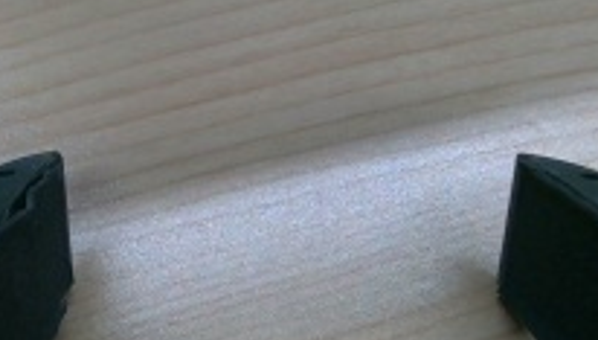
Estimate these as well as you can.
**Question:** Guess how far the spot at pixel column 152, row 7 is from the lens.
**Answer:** 13.1 centimetres, roughly.

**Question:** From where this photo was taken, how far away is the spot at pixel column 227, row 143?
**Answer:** The depth is 11.7 centimetres.

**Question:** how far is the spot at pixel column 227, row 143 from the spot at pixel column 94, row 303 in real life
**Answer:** They're about 3.7 centimetres apart.

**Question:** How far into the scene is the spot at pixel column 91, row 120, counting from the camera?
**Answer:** It's roughly 11.6 centimetres from the lens.

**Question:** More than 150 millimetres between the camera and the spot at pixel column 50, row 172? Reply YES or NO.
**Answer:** NO

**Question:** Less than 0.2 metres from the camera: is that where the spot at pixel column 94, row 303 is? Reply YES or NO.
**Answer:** YES

